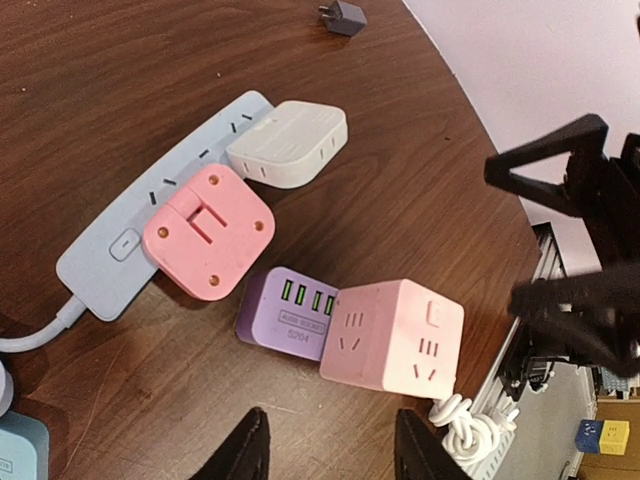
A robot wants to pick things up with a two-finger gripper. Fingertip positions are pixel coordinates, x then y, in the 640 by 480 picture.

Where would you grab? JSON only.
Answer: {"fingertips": [[346, 402], [374, 266]]}

